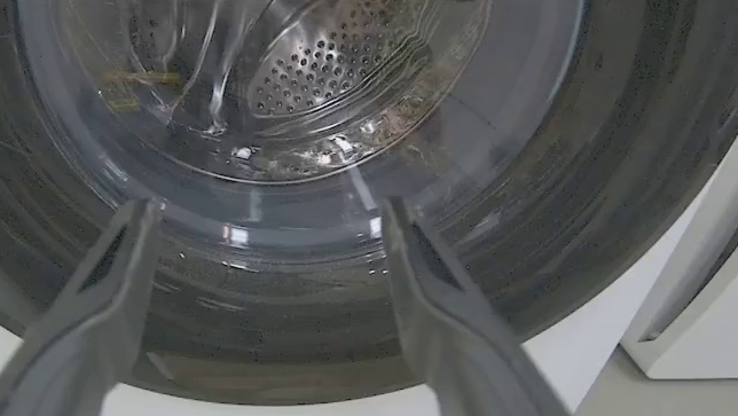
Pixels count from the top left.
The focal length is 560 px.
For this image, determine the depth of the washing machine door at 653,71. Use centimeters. 33.1 centimeters
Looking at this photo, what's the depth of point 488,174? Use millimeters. 392 millimeters
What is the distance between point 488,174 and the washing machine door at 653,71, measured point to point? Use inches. 4.4 inches
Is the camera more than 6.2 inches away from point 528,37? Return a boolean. true
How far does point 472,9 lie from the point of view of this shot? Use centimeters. 36.0 centimeters
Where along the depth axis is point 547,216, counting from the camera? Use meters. 0.374 meters
